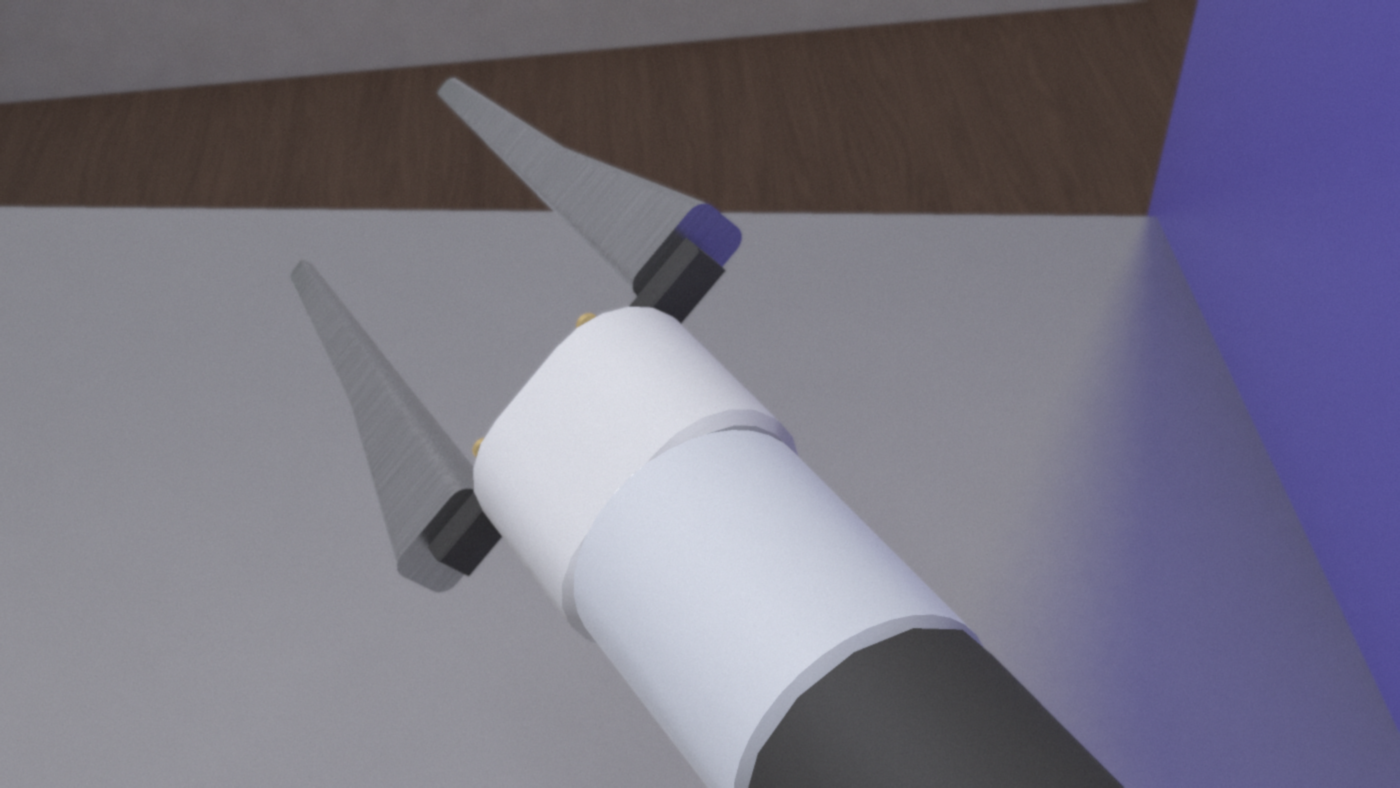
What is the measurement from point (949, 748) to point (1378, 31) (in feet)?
1.68

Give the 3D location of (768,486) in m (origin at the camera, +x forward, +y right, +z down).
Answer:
(0.353, 0.012, 0.017)

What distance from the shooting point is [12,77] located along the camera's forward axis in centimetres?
264.4

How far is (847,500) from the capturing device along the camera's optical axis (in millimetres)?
792

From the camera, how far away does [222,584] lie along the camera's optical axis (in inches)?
28.87

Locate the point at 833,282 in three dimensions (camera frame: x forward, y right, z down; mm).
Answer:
(915, 63, -53)

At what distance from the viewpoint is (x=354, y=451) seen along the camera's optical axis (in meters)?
0.80

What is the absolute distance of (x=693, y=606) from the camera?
13.30 inches

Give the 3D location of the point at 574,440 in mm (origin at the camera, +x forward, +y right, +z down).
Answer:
(382, -25, 9)

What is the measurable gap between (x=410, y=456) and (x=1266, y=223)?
514 millimetres

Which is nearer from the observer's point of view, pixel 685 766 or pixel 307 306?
pixel 307 306

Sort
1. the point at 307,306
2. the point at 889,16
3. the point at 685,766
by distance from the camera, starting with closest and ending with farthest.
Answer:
1. the point at 307,306
2. the point at 685,766
3. the point at 889,16

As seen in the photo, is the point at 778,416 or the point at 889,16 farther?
the point at 889,16

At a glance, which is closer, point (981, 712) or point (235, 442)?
point (981, 712)

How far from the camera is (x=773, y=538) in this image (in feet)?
1.12

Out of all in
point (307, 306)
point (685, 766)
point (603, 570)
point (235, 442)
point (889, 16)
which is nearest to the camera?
point (603, 570)

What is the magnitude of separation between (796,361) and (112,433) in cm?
29.4

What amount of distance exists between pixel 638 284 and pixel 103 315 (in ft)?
1.70

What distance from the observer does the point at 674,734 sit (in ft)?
1.13

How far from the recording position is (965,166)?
8.775 ft

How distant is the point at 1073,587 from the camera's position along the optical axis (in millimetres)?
759

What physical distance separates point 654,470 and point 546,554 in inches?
1.33

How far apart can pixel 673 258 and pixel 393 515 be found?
8.4 cm
